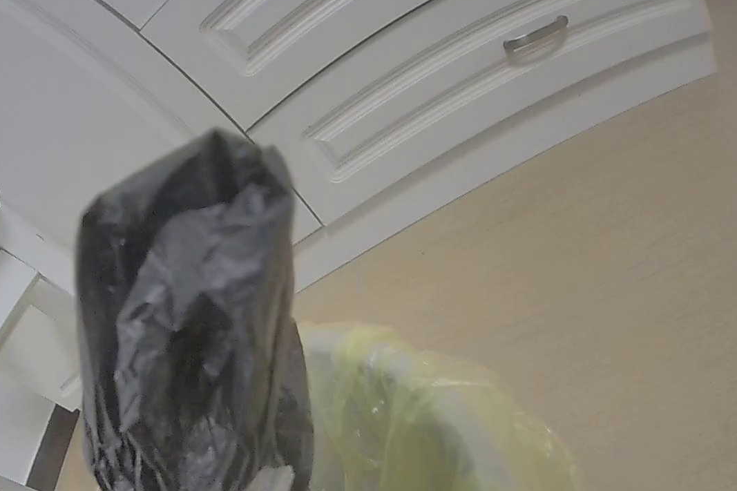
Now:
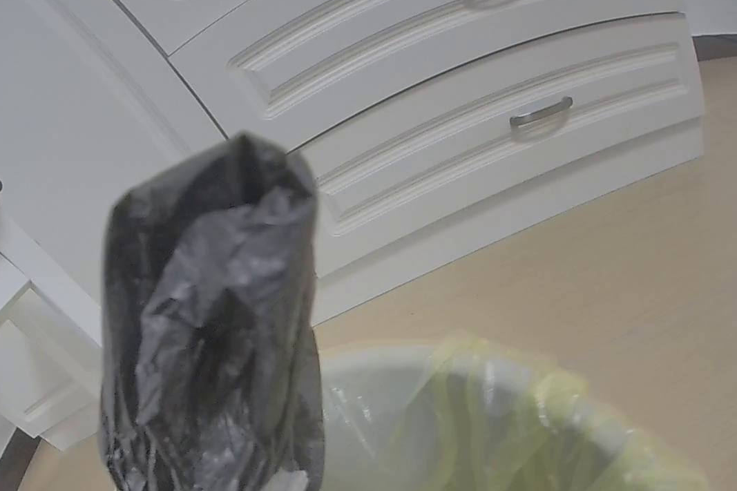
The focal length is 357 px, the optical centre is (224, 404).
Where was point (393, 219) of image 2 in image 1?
[393, 158]
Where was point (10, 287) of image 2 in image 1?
[22, 282]
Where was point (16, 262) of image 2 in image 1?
[24, 258]
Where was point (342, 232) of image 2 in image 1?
[342, 178]
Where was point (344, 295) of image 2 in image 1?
[352, 240]
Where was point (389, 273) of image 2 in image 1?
[397, 213]
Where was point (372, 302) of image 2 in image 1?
[383, 245]
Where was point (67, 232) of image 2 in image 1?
[73, 214]
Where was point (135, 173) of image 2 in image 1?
[128, 148]
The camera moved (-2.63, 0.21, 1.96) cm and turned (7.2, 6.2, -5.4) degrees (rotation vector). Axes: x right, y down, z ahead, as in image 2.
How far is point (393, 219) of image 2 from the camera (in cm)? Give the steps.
In image 1: (393, 158)
Lens distortion: too large to triangulate
Depth ≈ 43.8 cm
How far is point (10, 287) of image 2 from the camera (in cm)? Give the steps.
In image 1: (22, 282)
Lens distortion: too large to triangulate
Depth ≈ 23.9 cm
